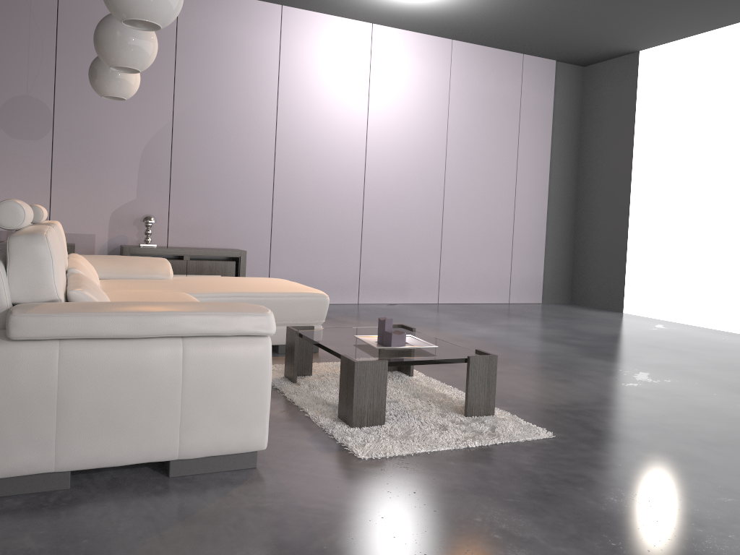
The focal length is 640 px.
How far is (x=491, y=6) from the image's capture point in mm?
6130

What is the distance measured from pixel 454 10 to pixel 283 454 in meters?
5.16

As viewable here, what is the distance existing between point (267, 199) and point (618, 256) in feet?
13.5

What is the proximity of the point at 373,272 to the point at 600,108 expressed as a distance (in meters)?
3.52

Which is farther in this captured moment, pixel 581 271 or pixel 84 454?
pixel 581 271

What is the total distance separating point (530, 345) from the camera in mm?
4860

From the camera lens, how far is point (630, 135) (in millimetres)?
7381

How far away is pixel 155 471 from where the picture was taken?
6.79 ft

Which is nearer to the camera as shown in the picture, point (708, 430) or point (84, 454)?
point (84, 454)

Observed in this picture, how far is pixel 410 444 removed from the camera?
2.40 metres

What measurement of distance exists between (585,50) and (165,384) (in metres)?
6.79

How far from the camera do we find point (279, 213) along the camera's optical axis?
647 centimetres

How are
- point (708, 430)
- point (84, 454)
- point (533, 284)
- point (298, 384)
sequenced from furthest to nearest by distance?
point (533, 284) → point (298, 384) → point (708, 430) → point (84, 454)

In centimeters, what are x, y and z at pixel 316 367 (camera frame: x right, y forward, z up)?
(-31, 364, -69)

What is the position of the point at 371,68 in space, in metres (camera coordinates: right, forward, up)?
(0.01, 6.83, 1.89)

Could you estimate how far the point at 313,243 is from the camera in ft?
21.8

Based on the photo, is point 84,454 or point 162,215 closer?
point 84,454

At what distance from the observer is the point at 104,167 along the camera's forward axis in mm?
5765

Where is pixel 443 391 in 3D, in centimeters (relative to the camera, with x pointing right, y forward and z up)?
(37, 325, -74)

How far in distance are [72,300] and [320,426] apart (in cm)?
107

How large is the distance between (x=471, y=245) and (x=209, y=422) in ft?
18.8

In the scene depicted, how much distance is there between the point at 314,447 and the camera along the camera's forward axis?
93.2 inches

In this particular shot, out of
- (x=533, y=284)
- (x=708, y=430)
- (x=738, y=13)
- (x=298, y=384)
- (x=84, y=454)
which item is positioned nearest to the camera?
(x=84, y=454)
